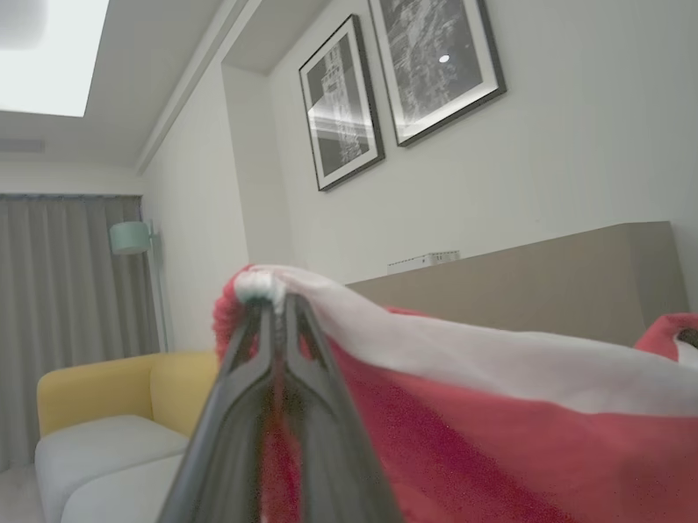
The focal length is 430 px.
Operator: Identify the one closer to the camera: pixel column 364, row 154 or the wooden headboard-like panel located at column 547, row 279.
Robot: the wooden headboard-like panel located at column 547, row 279
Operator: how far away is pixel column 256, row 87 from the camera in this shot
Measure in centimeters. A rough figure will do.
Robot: ~234cm
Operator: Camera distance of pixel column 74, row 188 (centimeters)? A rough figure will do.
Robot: ~333cm
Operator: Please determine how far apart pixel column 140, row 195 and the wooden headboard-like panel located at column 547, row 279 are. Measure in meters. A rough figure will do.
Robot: ~3.58m
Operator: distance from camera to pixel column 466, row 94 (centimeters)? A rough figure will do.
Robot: ~143cm
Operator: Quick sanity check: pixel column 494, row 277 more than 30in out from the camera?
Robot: yes
